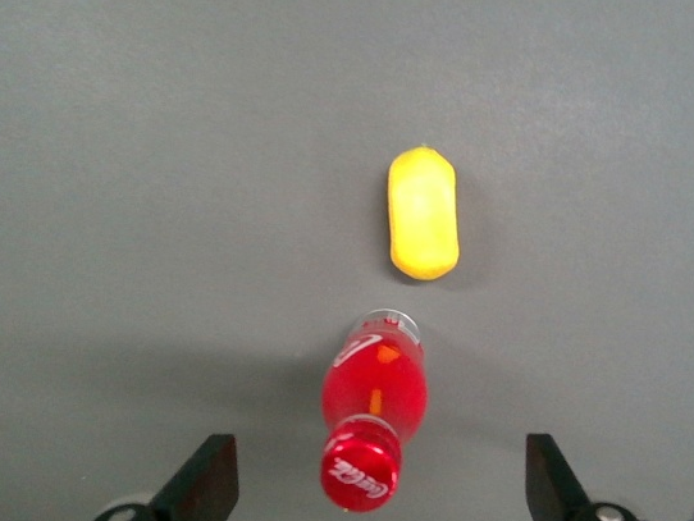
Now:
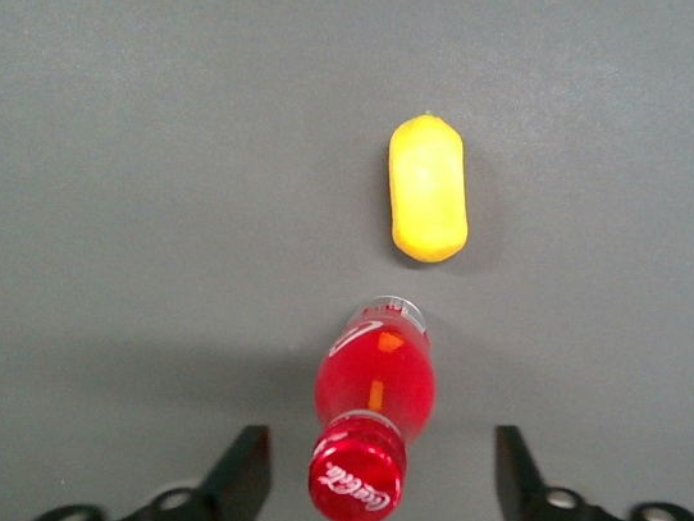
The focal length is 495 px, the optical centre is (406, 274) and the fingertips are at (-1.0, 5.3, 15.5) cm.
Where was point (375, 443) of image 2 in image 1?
[375, 443]
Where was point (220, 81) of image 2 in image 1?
[233, 111]
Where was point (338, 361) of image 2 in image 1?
[343, 371]
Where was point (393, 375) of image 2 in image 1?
[391, 384]
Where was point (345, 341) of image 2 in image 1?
[348, 353]
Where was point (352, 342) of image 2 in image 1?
[355, 354]
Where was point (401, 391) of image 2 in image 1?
[397, 397]
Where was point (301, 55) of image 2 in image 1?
[309, 89]
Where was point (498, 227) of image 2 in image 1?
[487, 247]
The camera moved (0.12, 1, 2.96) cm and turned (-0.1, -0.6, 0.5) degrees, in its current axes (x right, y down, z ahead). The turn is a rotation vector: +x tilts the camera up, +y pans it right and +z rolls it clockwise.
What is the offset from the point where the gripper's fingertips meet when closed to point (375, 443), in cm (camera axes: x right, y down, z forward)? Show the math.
In image 1: (375, 443)
Lens distortion: small, but there's too little parallax to triangulate reliably
Estimated depth: about 13.5 cm
Right of the camera = (x - centre x) * depth / focal length = (375 - 406) * 13.5 / 495 = -0.8 cm
Down from the camera = (y - centre y) * depth / focal length = (443 - 274) * 13.5 / 495 = 4.6 cm
Offset = (right, down, depth) - fingertips = (-0.8, 4.6, 13.5) - (-1.0, 5.3, 15.5) = (0.2, -0.7, -2.0) cm
Between the fingers? yes
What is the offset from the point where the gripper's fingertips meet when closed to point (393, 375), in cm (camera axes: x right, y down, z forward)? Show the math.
In image 1: (391, 384)
Lens distortion: small
Without the rotation = (391, 384) rotated by (0.1, 0.6, -0.5) degrees = (397, 383)
Disparity in y = 383 - 375 = 8 px, too small to triangulate
Estimated depth: about 18.4 cm
Right of the camera = (x - centre x) * depth / focal length = (393 - 406) * 18.4 / 495 = -0.5 cm
Down from the camera = (y - centre y) * depth / focal length = (375 - 274) * 18.4 / 495 = 3.8 cm
Offset = (right, down, depth) - fingertips = (-0.5, 3.8, 18.4) - (-1.0, 5.3, 15.5) = (0.5, -1.5, 2.9) cm
Between the fingers? no
